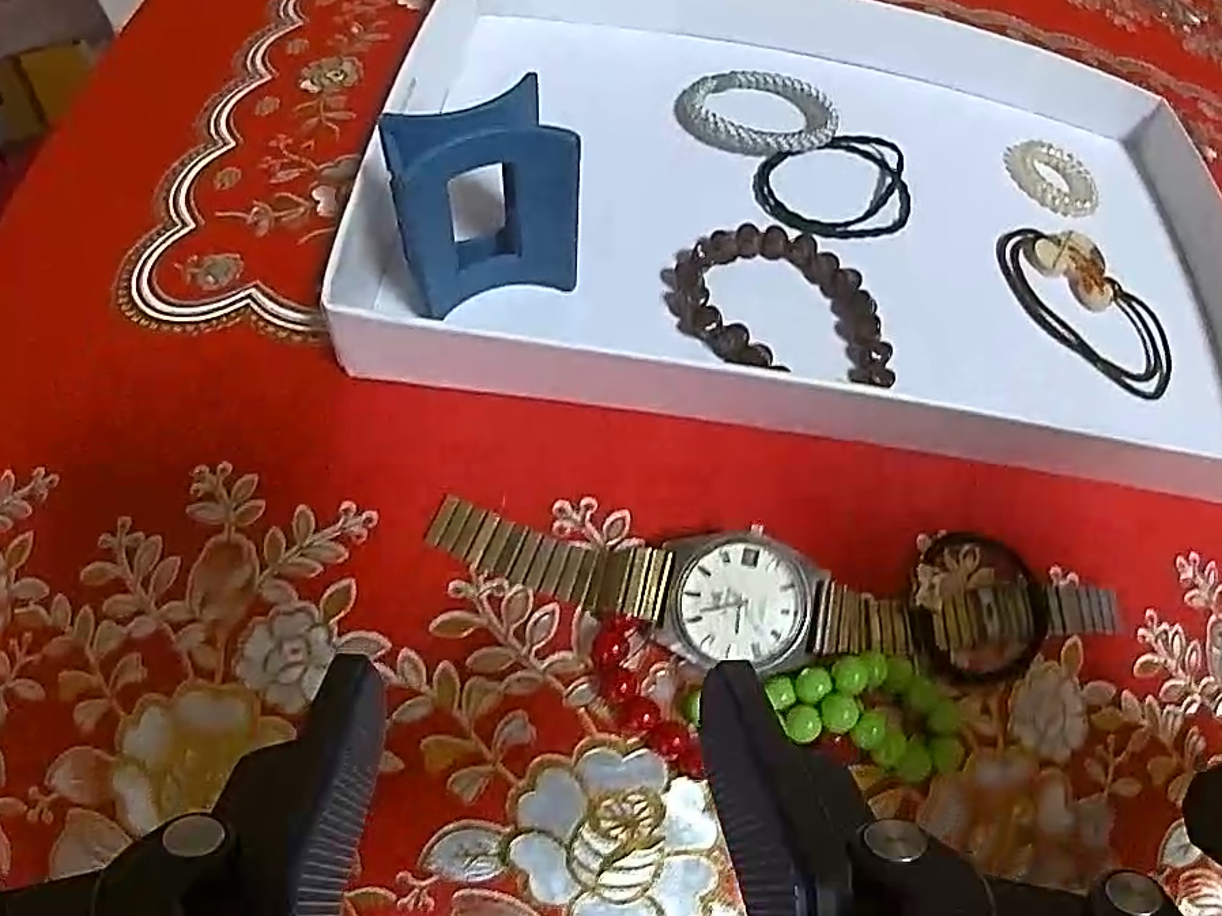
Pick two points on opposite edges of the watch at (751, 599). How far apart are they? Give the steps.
Physical span ≈ 12.1 cm
Edges: (461, 560), (909, 621)
Span in the image = √((909 - 461)² + (621 - 560)²) = 452 px
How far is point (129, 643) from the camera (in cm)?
20.4
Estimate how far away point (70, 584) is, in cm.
21.1
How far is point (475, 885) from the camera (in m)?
0.18
